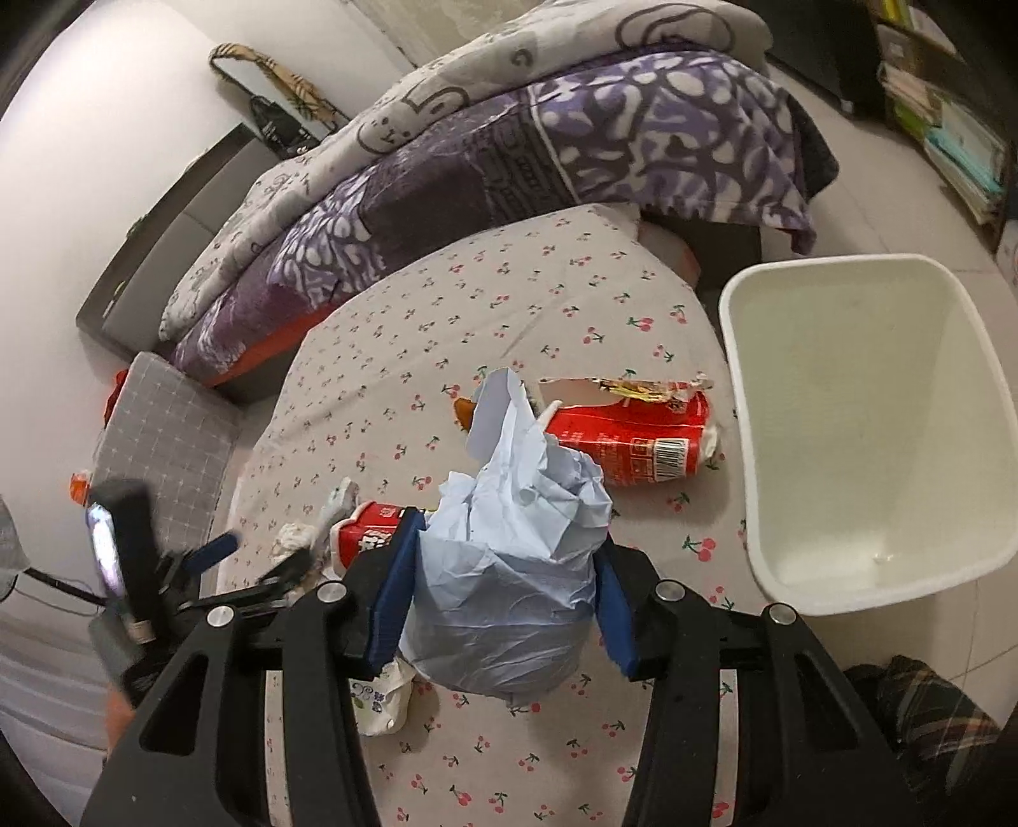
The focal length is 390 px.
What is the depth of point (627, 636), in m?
0.069
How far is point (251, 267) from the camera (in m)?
0.732
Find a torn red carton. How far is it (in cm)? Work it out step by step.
Pixel: (644, 432)
Edges: (627, 380), (629, 484)
Size in pixels = √((629 − 627)² + (484 − 380)²) = 104 px
Real size ≈ 5.2 cm
Depth = focal length × real size ÷ size in pixels = 390 × 5.2 ÷ 104 = 19.5 cm
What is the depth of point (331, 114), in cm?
183.4
